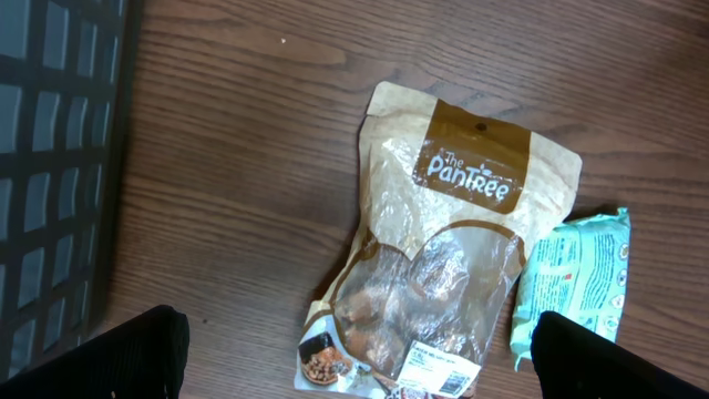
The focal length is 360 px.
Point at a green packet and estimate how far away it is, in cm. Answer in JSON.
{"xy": [574, 275], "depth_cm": 25.5}
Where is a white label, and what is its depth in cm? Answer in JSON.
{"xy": [439, 372], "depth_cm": 24.9}
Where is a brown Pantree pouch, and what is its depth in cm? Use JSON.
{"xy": [469, 182], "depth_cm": 23.5}
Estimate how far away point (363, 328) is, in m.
0.25
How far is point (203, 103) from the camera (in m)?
0.25
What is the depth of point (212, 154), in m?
0.26
